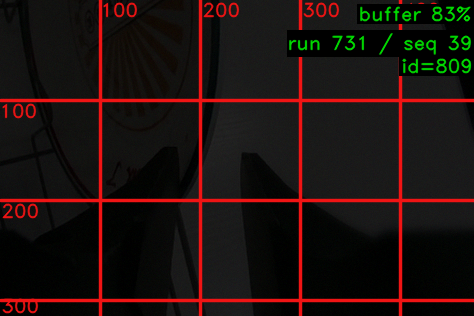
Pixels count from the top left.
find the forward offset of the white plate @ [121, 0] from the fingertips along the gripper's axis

approximately 7.2 cm

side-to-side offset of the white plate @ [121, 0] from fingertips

3.7 cm left

